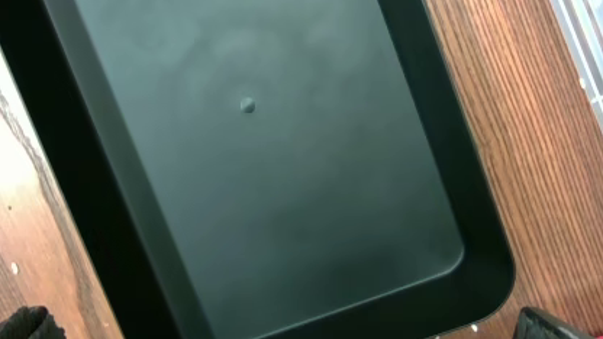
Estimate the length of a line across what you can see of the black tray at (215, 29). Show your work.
Physical size: about 19.3 cm
Edges: (56, 171), (434, 36)
Size in pixels = sqrt((434 - 56)^2 + (171 - 36)^2) = 401 px
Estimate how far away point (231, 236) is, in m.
0.26
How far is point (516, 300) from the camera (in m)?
0.26
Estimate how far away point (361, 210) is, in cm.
25.9
